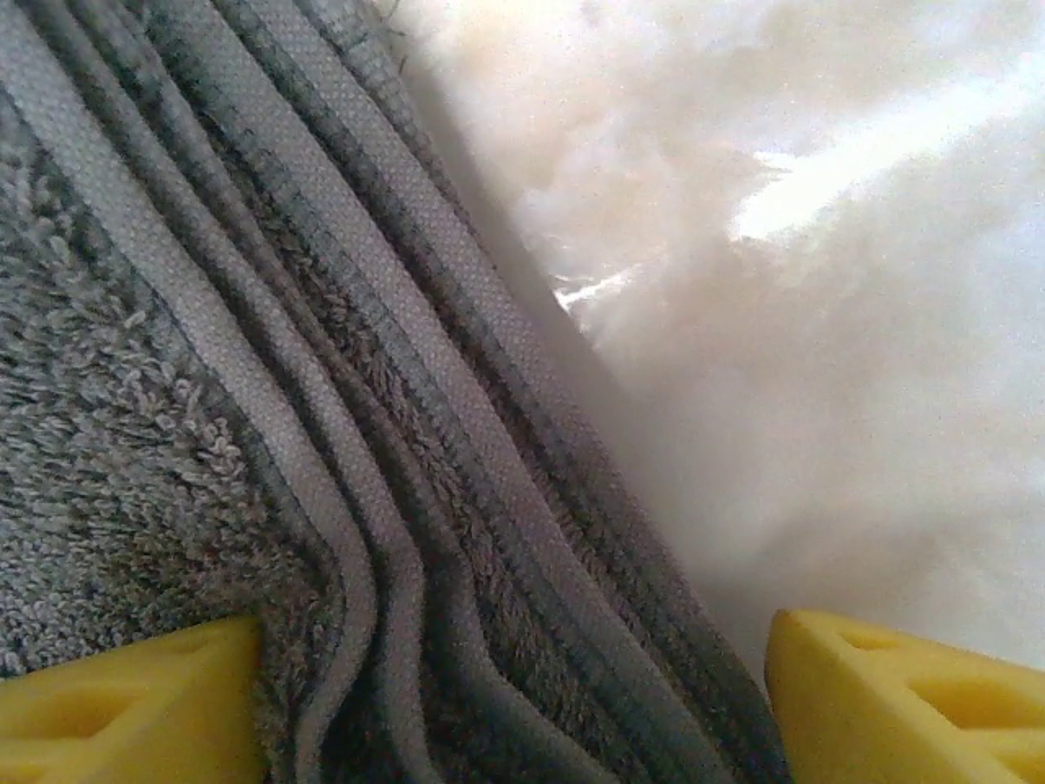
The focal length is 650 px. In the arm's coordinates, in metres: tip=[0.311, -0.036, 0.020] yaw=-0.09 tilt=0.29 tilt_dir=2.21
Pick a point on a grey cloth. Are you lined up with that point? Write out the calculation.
Grey cloth: at (288, 409)
Where the gripper would land: (527, 641)
Error right in the image ≈ -0.032 m
Error up in the image ≈ 0.034 m
Image right, in the arm's axes = (cos(yaw), sin(yaw)) = (cos(-0.09), sin(-0.09)) = (0.996, -0.090)
Image up, in the arm's axes = (-sin(yaw), cos(yaw)) = (0.090, 0.996)
Move = error right * image right + error up * image up = -0.032 * (0.996, -0.090) + 0.034 * (0.090, 0.996) = (-0.029, 0.037) m
Goal = tip + move = (0.311, -0.036) + (-0.029, 0.037) = (0.282, 0.001) m
Distance to move = sqrt((-0.029)^2 + 0.037^2) = 0.047 m
Lined up (within 0.02 m)? 0.047 >= 0.02, so no
